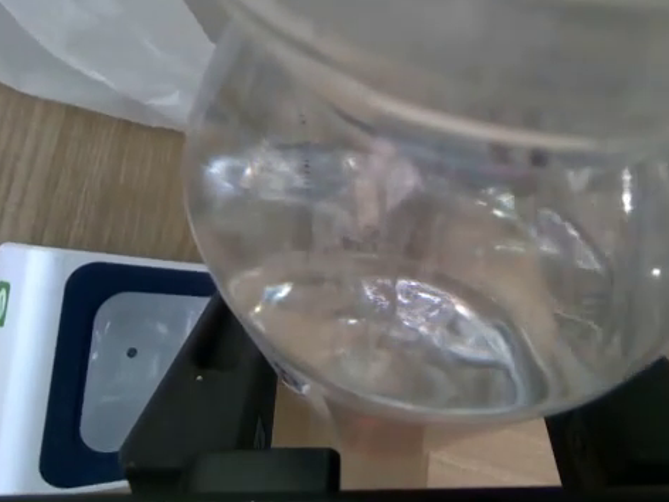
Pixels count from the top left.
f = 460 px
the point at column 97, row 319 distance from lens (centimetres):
17.4
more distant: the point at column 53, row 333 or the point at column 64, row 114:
point at column 64, row 114
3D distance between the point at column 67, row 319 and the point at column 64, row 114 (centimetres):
10.9
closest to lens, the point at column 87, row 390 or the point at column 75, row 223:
point at column 87, row 390
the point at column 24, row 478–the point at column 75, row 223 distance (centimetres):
11.1
